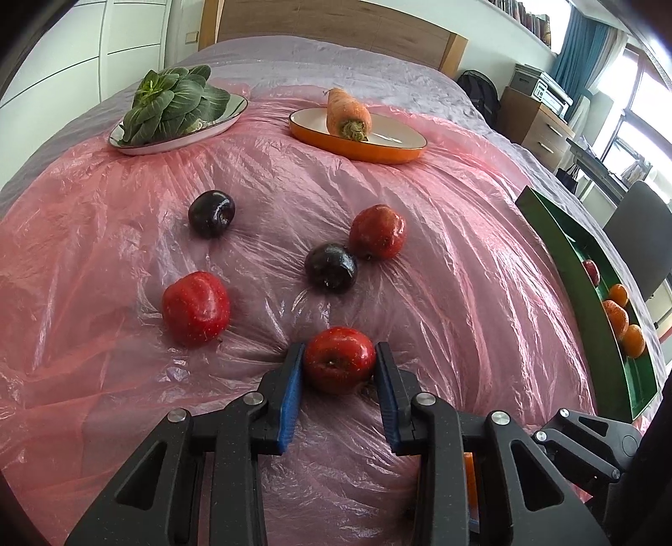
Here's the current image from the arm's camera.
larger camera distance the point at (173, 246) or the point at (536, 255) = the point at (536, 255)
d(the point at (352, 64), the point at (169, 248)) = 111 cm
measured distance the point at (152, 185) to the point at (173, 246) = 7 cm
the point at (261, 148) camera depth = 20 cm
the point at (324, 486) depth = 7 cm
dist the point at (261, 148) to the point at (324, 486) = 24 cm
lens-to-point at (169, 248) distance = 12 cm
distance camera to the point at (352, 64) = 77 cm
